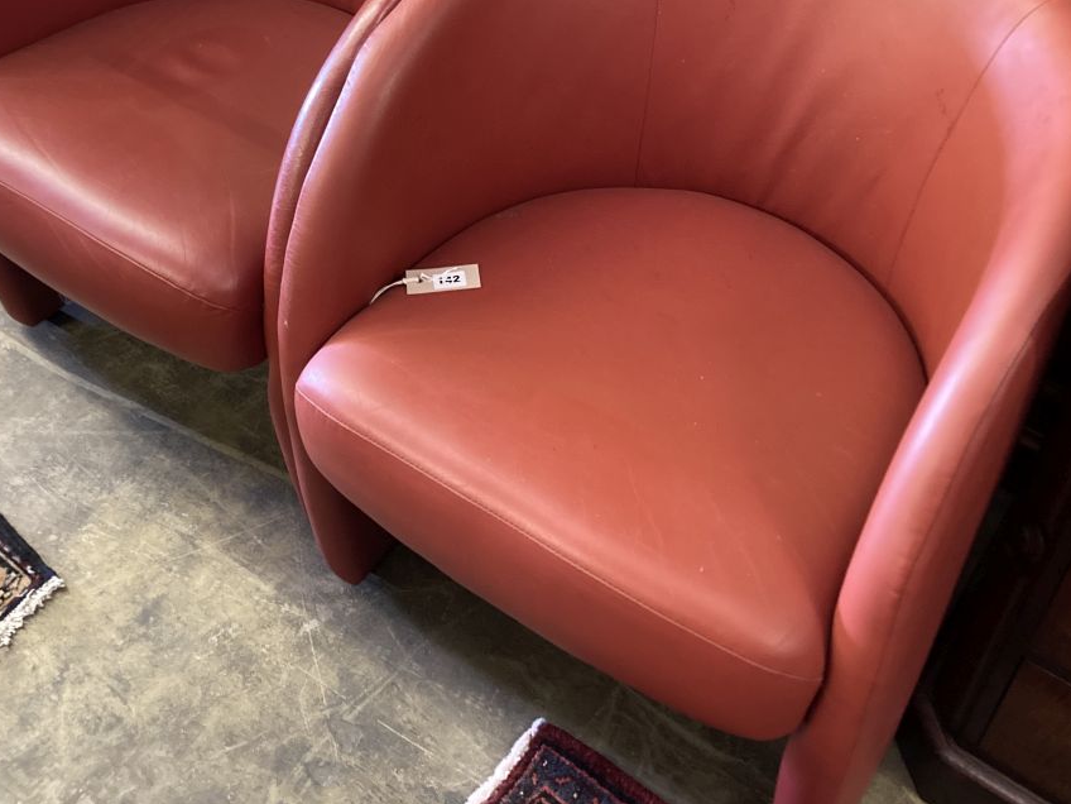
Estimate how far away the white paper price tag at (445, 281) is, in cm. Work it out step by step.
Opposite edges: (400, 282), (479, 273)
Physical size ≈ 8.7 cm
Size in the image = sqrt((479 - 400)^2 + (282 - 273)^2) = 80 px
Focal length ≈ 1110 px
Depth = focal length * physical size / size in the image = 1110 * 8.7 / 80 = 120.7 cm
